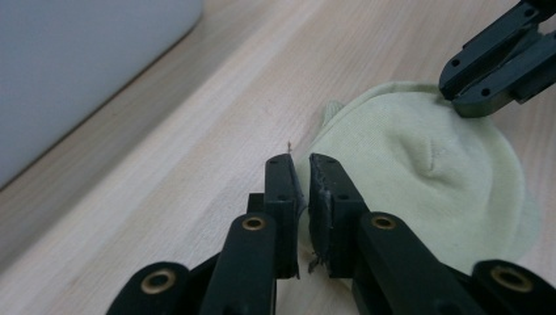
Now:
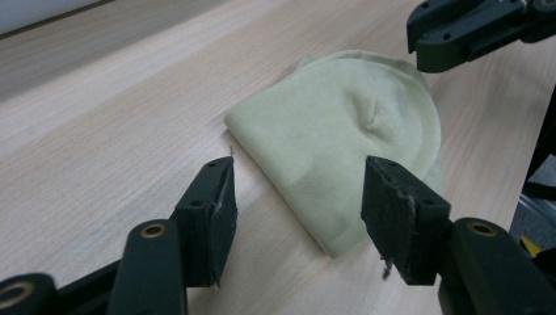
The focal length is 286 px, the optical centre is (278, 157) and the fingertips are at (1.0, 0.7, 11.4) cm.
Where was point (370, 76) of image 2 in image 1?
[415, 112]
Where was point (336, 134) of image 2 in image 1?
[390, 195]
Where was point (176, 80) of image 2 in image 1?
[198, 167]
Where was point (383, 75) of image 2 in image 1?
[430, 107]
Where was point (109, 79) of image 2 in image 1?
[130, 186]
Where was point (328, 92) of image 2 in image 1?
[368, 142]
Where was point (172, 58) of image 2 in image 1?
[188, 141]
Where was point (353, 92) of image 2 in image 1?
[399, 135]
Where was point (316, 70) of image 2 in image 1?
[348, 118]
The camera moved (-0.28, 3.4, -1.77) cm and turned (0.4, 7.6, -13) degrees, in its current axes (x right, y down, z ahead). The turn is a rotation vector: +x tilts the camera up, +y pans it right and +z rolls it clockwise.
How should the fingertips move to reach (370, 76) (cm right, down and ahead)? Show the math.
In image 1: (415, 112)
Lens distortion: small
Without the rotation = (415, 112) rotated by (-0.4, -7.6, 13) degrees = (377, 142)
Parallax in y = 142 - 76 = 66 px
Pixels from centre = 142 - 157 = -15 px
Depth = (focal length × move down - pixels from centre × move ahead) / parallax = (286 × 3.4 - (-15) × (-1.77)) / 66 = (972.4 - 26.55) / 66 = 945.85 / 66 = 14.3 cm
Right of the camera = (x - centre x) × depth / focal length = (370 - 278) × 14.3 / 286 = 4.6 cm
Down from the camera = (y - centre y) × depth / focal length = (76 - 157) × 14.3 / 286 = -4.0 cm
From the fingertips = (right, down, depth) - fingertips = (4.6, -4.0, 14.3) - (1.0, 0.7, 11.4) = (3.6, -4.7, 2.9) cm
If I closed now, would that point be between the fingertips? no
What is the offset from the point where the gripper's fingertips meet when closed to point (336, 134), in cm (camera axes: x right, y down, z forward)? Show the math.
In image 1: (390, 195)
Lens distortion: small
Without the rotation = (390, 195) rotated by (-0.4, -7.6, 13) degrees = (338, 215)
Parallax in y = 215 - 134 = 81 px
Pixels from centre = 215 - 157 = 58 px
Depth = (focal length × move down - pixels from centre × move ahead) / parallax = (286 × 3.4 - 58 × (-1.77)) / 81 = (972.4 - (-102.66)) / 81 = 1075.06 / 81 = 13.3 cm
Right of the camera = (x - centre x) × depth / focal length = (336 - 278) × 13.3 / 286 = 2.7 cm
Down from the camera = (y - centre y) × depth / focal length = (134 - 157) × 13.3 / 286 = -1.1 cm
From the fingertips = (right, down, depth) - fingertips = (2.7, -1.1, 13.3) - (1.0, 0.7, 11.4) = (1.7, -1.8, 1.9) cm
If I closed now, would that point be between the fingertips? no
